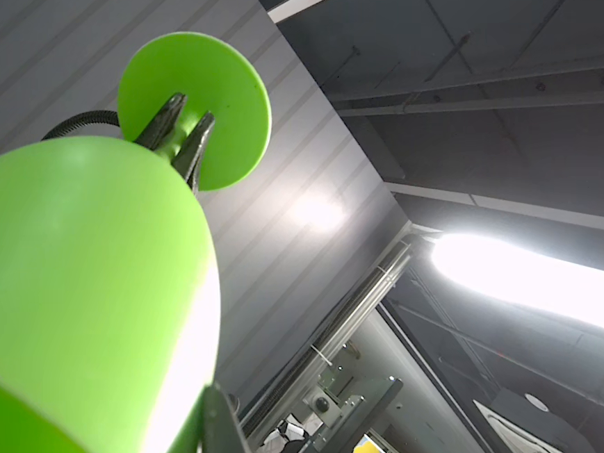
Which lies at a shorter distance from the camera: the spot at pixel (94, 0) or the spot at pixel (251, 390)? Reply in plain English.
the spot at pixel (94, 0)
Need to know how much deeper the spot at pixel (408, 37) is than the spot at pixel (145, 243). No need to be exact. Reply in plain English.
About 335 cm.
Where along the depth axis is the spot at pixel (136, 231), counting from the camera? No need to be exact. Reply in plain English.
The camera is 9 cm from the spot at pixel (136, 231).
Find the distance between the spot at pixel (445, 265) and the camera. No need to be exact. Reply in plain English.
Somewhere near 90 cm.
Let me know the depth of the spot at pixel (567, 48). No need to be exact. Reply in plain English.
287 cm.
